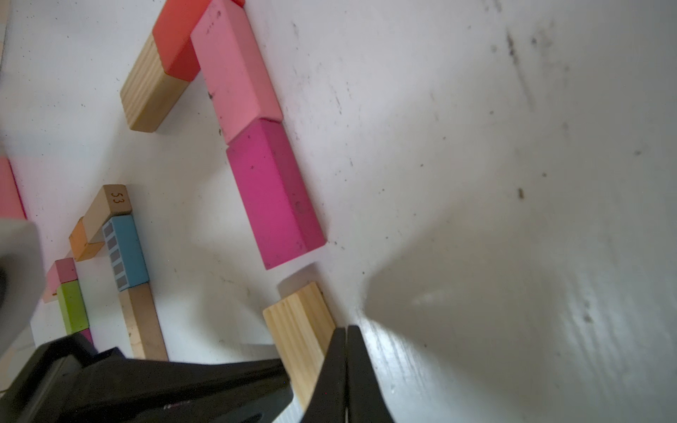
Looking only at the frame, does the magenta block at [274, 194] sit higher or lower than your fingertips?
In the frame, the magenta block at [274, 194] appears higher than the fingertips.
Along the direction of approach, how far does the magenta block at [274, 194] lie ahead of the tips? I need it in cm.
Only counting the approach direction, the magenta block at [274, 194] is forward of the fingertip plane by 3.5 cm.
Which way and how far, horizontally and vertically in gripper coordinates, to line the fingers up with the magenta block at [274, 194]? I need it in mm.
To line the gripper up with the magenta block at [274, 194] in its own frame, it should move 31 mm to the left and 45 mm up.
